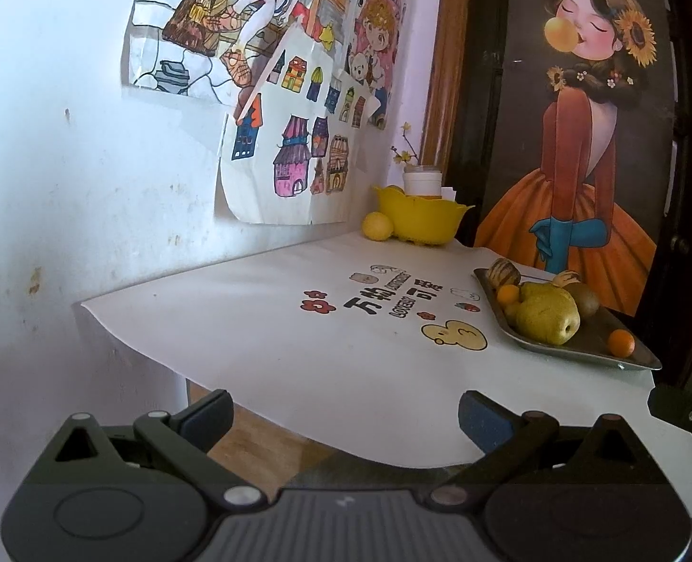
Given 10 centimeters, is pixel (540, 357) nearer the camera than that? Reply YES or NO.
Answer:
NO
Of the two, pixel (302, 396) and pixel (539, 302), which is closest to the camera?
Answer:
Pixel (302, 396) is closest.
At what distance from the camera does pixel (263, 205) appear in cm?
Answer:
Pixel (263, 205) sits about 40.7 centimeters away.
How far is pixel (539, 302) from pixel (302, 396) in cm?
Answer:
They're about 23.8 centimeters apart.
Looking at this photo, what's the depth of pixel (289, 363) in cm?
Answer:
21.5 centimeters.
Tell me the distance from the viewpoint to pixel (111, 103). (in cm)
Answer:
I'd estimate 20.2 centimeters.
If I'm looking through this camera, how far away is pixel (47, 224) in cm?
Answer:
18.3 centimeters, roughly.
